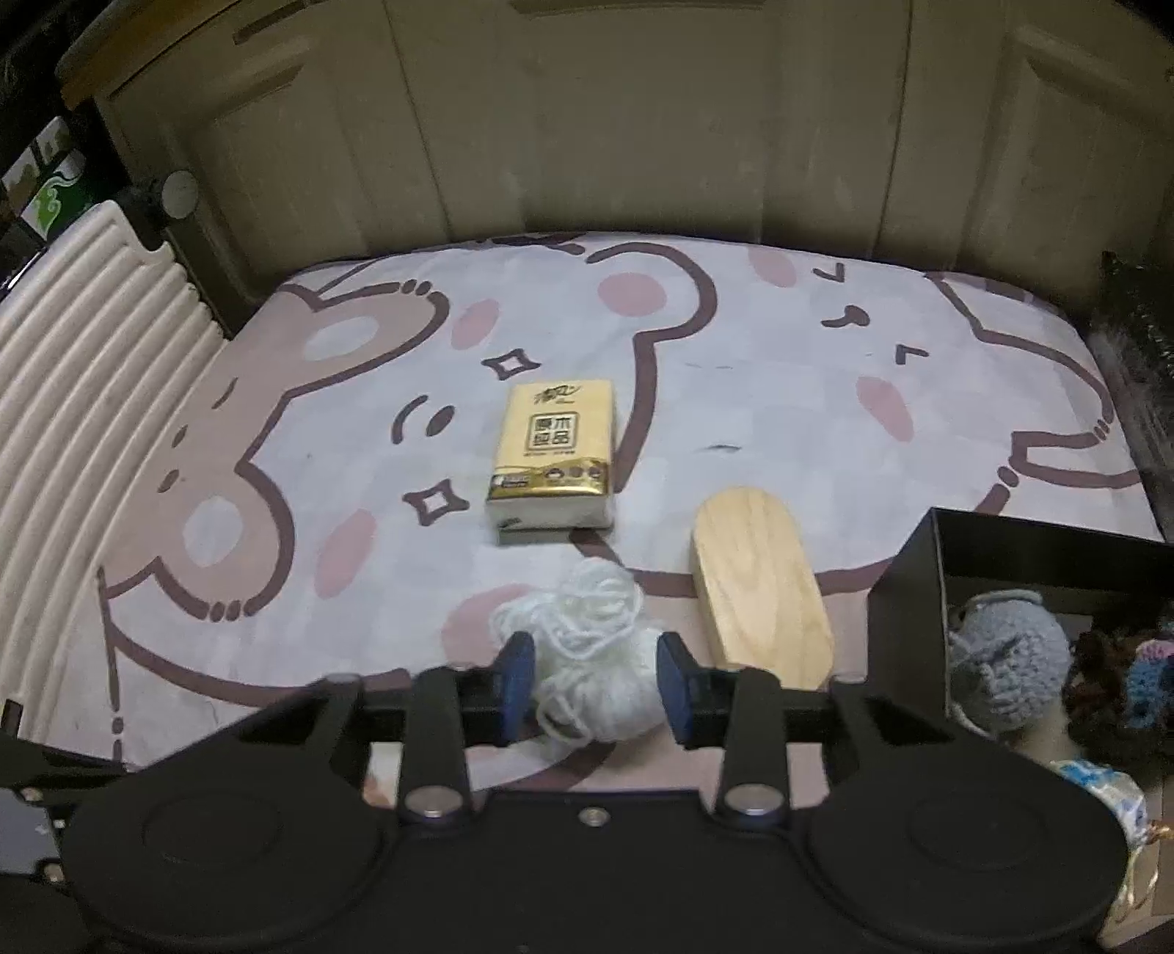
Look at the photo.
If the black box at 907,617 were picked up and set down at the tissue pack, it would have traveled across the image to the left.
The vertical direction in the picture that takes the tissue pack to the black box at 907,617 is down.
